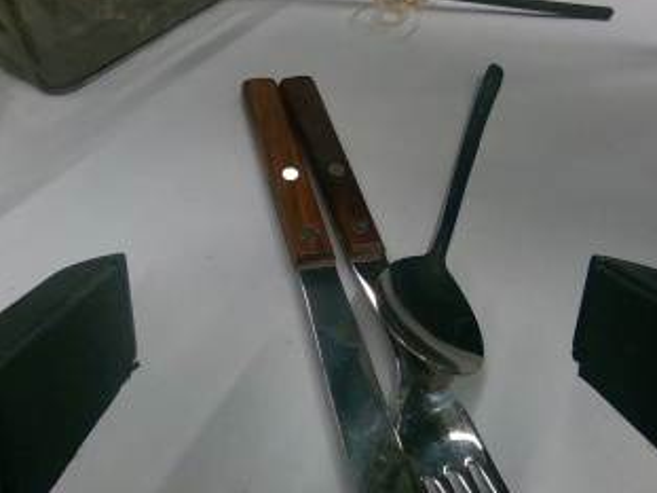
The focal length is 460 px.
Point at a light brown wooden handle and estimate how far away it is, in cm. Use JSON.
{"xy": [303, 223], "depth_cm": 15.4}
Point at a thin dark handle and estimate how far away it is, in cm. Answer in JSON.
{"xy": [573, 11], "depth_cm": 28.8}
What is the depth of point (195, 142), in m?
0.187
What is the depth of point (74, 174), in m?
0.170
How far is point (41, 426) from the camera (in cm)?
6.4
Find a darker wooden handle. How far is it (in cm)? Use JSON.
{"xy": [315, 130], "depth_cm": 18.2}
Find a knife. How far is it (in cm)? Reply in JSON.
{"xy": [381, 468], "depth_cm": 11.3}
